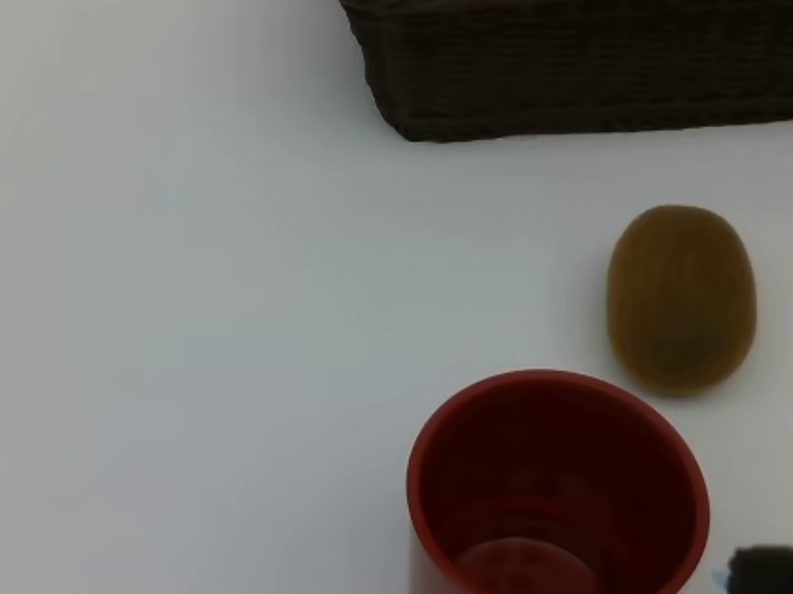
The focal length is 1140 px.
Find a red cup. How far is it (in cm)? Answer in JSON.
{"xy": [561, 511], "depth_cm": 39.2}
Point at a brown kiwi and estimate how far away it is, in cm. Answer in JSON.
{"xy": [684, 290], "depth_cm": 44.0}
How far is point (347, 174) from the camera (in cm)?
54.3
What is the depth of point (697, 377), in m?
0.434
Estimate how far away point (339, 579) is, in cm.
40.9
